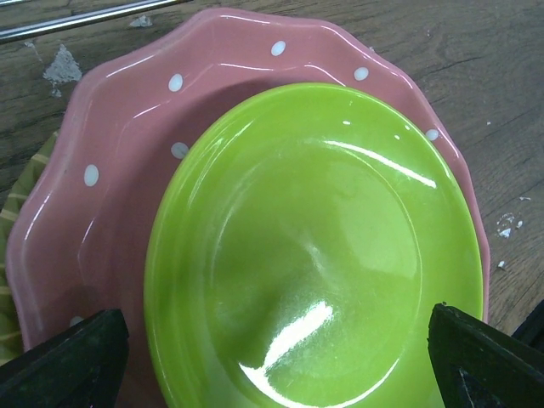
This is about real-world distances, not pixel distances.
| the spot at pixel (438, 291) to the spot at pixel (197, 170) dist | 0.119 m. |
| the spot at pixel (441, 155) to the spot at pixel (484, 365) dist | 0.120 m. |
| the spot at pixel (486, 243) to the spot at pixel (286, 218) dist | 0.109 m. |
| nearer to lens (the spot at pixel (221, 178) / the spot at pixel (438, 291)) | The spot at pixel (221, 178). |
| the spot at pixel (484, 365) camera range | 0.070 m. |
